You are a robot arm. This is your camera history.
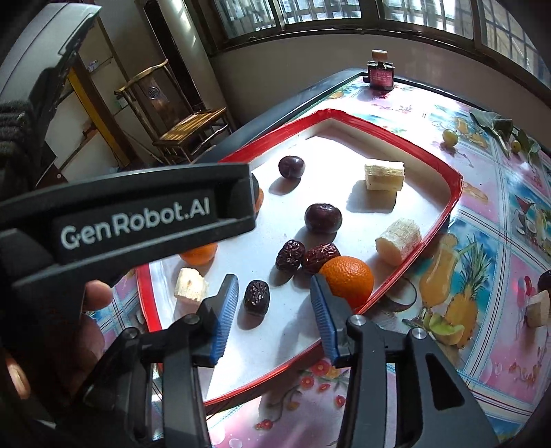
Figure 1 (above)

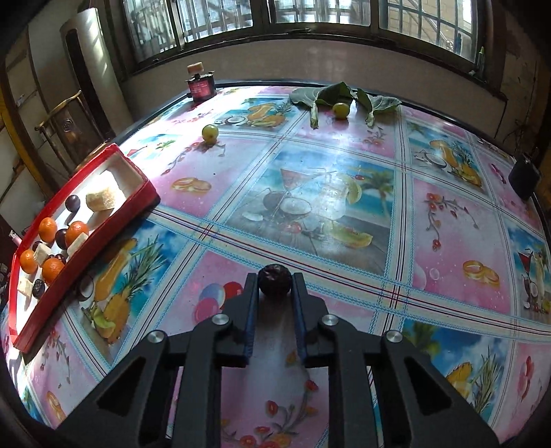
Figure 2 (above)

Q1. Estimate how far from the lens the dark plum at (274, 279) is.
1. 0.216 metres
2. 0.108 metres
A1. 2.

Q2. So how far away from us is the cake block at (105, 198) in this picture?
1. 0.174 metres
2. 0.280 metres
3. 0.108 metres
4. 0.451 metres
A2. 1.

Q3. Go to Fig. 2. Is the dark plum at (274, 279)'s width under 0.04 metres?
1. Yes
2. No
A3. 1.

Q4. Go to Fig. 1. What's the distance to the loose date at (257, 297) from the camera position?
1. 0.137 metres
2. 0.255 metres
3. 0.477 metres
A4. 1.

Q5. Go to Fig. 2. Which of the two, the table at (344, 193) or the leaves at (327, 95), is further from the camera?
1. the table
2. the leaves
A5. 2.

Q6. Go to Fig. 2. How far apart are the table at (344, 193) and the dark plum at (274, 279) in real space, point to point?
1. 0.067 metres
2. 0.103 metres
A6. 2.

